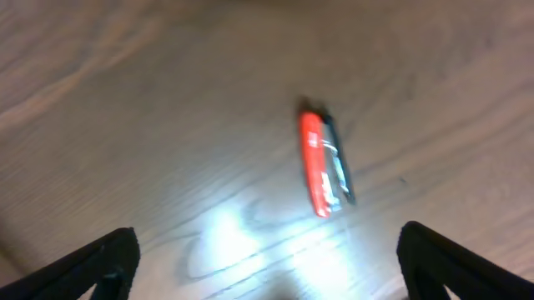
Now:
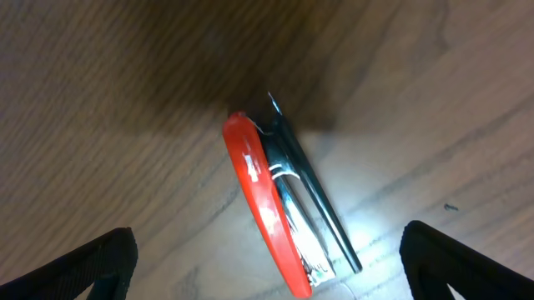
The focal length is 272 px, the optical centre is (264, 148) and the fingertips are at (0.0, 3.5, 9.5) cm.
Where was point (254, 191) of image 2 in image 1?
[310, 151]
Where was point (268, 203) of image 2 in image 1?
[317, 159]
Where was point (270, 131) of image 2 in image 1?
[326, 123]
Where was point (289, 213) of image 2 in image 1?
[324, 168]
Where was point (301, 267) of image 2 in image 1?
[325, 200]
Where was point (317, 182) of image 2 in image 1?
[342, 153]
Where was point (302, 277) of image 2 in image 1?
[324, 204]
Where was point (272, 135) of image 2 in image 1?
[326, 125]
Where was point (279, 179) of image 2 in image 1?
[324, 148]
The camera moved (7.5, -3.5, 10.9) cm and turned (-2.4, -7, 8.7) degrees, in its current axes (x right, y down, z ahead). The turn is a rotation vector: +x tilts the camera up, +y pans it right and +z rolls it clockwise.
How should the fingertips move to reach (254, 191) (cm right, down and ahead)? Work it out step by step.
Same point in image 1: (310, 151)
Lens distortion: small
Corrected for the turn = (310, 151) rotated by (2.4, 7, -8.7) degrees = (344, 130)
Parallax in x = 344 − 254 = 90 px
Pixels from centre = 344 − 264 = 80 px
Depth = (focal length × move right − pixels from centre × move ahead) / parallax = (272 × 7.5 − 80 × 10.9) / 90 = (2040 − 872) / 90 = 1168 / 90 = 13.0 cm
Right of the camera = (x − centre x) × depth / focal length = (254 − 264) × 13.0 / 272 = -0.5 cm
Down from the camera = (y − centre y) × depth / focal length = (191 − 148) × 13.0 / 272 = 2.1 cm
Offset = (right, down, depth) − fingertips = (-0.5, 2.1, 13.0) − (0.0, 3.5, 9.5) = (-0.5, -1.4, 3.5) cm
Between the fingers? no
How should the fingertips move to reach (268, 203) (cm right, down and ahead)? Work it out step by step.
Same point in image 1: (317, 159)
Lens distortion: small
Corrected for the turn = (317, 159) rotated by (2.4, 7, -8.7) degrees = (353, 137)
Parallax in x = 353 − 268 = 85 px
Pixels from centre = 353 − 264 = 89 px
Depth = (focal length × move right − pixels from centre × move ahead) / parallax = (272 × 7.5 − 89 × 10.9) / 85 = (2040 − 970.1) / 85 = 1069.9 / 85 = 12.6 cm
Right of the camera = (x − centre x) × depth / focal length = (268 − 264) × 12.6 / 272 = 0.2 cm
Down from the camera = (y − centre y) × depth / focal length = (203 − 148) × 12.6 / 272 = 2.5 cm
Offset = (right, down, depth) − fingertips = (0.2, 2.5, 12.6) − (0.0, 3.5, 9.5) = (0.2, -1.0, 3.1) cm
Between the fingers? no
